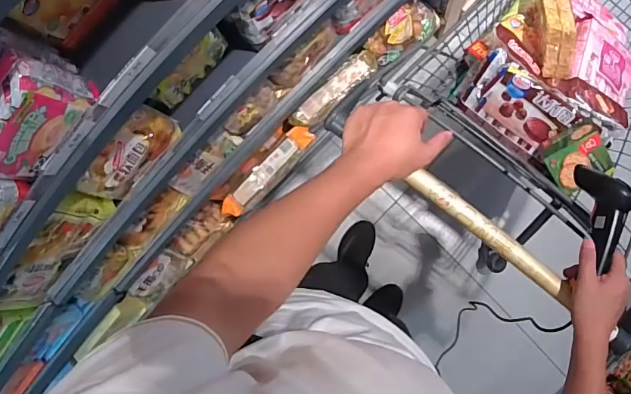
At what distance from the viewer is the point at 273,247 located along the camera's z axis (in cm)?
41.6

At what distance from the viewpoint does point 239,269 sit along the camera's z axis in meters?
0.387

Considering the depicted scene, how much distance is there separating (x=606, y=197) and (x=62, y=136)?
0.701 m

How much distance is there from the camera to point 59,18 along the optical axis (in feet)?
1.740

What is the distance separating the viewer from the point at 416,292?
142.1 centimetres

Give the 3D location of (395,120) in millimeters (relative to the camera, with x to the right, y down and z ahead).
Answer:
(93, -89, 528)

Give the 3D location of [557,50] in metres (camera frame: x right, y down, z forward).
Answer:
(0.485, -0.292, 0.807)

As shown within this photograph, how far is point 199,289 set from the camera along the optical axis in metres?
0.366

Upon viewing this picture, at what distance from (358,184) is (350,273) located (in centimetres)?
86.1

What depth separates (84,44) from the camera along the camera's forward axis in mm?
603

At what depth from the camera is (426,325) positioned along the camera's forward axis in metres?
1.413

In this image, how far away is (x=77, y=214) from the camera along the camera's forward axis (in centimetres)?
74.1

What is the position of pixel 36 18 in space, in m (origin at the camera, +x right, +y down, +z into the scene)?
(-0.356, -0.232, 0.488)

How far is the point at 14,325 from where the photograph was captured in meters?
0.811
